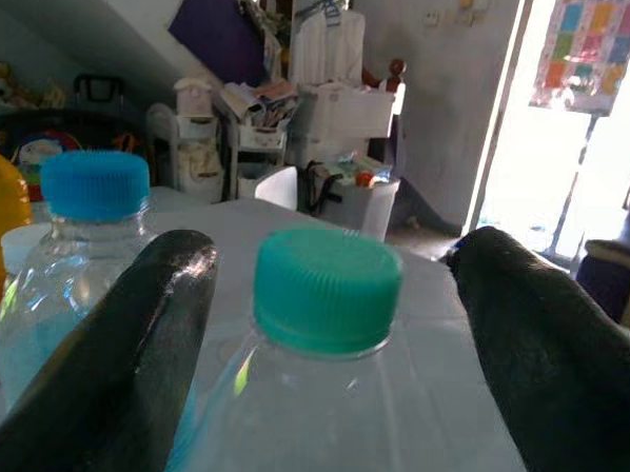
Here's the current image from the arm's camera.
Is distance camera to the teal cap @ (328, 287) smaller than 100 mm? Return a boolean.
true
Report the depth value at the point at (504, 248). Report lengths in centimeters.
around 8.7 cm
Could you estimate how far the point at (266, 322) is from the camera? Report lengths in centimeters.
around 8.9 cm
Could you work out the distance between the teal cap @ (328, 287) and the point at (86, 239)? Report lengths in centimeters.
around 9.4 cm
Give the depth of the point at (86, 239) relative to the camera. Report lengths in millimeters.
around 135 mm
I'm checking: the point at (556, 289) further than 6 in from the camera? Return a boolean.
false
